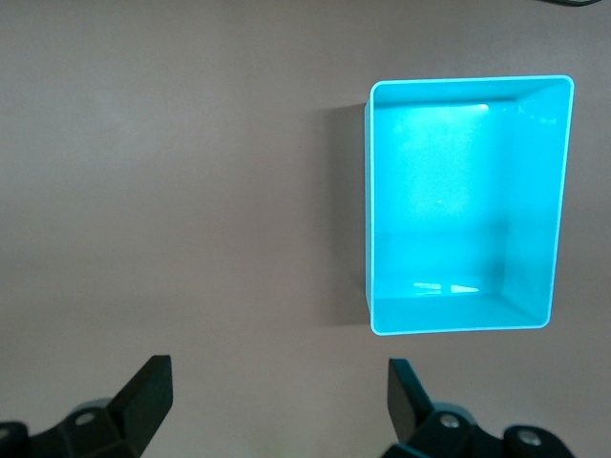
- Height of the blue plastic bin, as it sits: 10.8 centimeters
